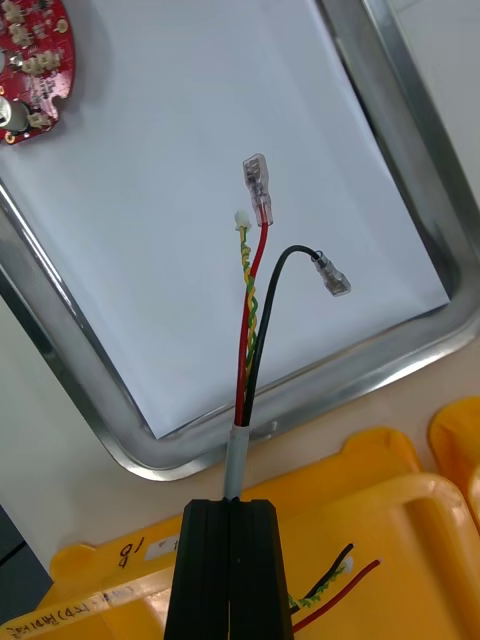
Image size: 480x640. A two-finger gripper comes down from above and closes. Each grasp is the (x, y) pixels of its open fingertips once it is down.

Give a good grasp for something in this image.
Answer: [[210, 234], [296, 272]]

